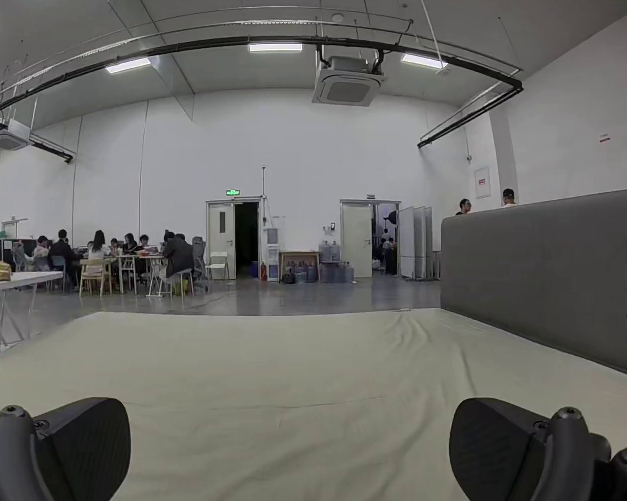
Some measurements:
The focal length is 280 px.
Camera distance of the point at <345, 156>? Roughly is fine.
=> 747 cm.
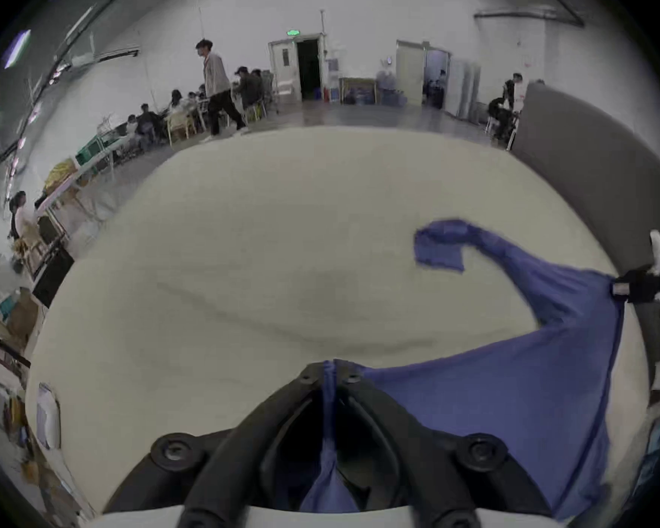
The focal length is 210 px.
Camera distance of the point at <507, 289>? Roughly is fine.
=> 29 cm.
